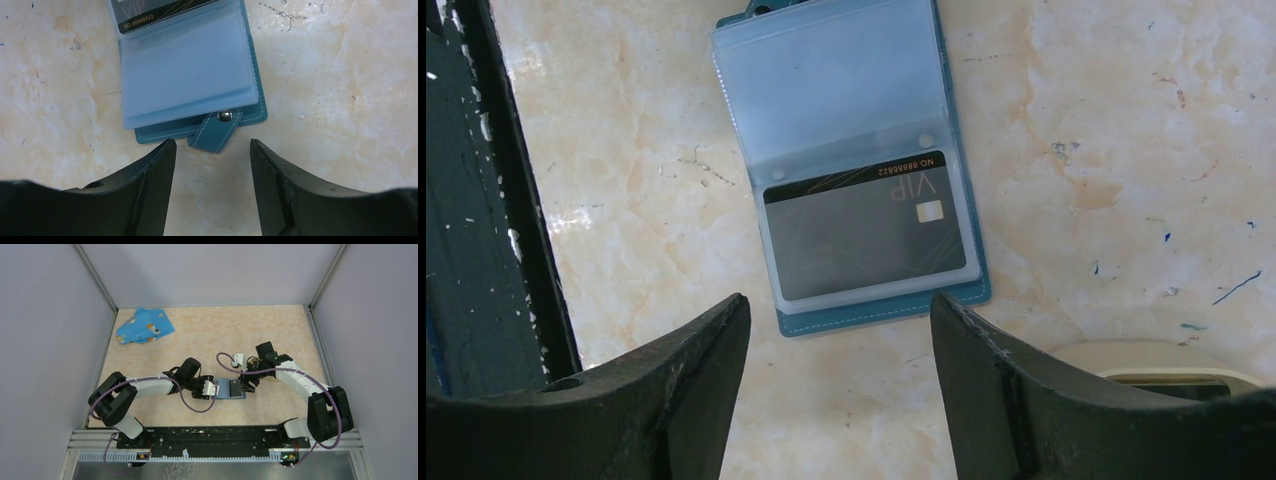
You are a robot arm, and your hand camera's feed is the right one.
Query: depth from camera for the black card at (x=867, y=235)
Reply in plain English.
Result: Roughly 19.6 cm.
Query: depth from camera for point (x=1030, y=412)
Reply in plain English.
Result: Roughly 7.2 cm.
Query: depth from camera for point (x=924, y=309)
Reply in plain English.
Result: Roughly 20.6 cm.
